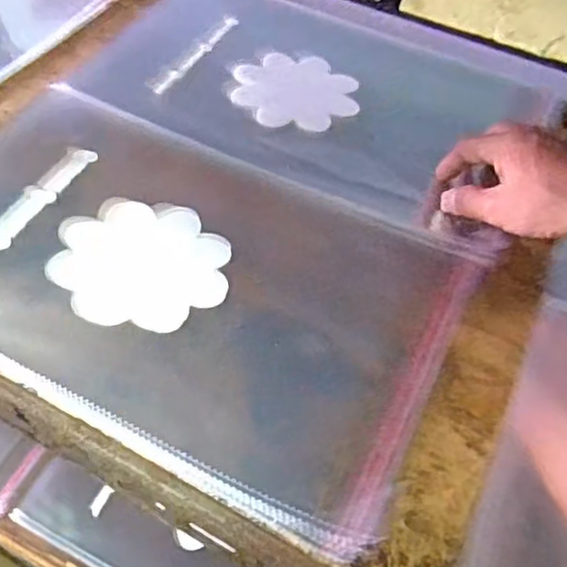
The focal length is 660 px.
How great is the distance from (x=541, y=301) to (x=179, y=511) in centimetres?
29.3

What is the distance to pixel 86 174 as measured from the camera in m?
0.51

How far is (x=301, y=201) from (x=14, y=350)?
0.25m

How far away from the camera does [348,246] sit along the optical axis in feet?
1.66

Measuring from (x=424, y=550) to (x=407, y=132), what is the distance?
36.0cm

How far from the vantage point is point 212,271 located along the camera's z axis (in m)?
0.47

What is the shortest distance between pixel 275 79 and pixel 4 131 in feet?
0.81

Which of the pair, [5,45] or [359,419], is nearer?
[359,419]

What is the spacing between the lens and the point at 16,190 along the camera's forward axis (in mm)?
494

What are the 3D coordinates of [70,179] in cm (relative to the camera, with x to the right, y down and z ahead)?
(-16.8, -8.1, 50.8)

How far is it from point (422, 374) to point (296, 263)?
0.12 meters

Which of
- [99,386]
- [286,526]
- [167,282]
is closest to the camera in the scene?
[286,526]

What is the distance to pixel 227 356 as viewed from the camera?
428 millimetres

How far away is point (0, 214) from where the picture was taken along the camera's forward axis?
18.76 inches

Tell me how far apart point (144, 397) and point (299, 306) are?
12.9cm

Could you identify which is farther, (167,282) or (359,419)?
(167,282)

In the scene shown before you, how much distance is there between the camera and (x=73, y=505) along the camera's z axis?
640 millimetres

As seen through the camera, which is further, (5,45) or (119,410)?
(5,45)

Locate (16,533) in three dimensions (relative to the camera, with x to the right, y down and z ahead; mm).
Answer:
(-272, 255, 626)

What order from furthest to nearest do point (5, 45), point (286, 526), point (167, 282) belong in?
point (5, 45) > point (167, 282) > point (286, 526)

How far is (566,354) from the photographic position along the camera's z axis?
0.48m

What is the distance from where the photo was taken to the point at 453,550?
14.53 inches

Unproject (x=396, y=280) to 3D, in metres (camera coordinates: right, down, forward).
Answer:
(0.077, 0.000, 0.491)
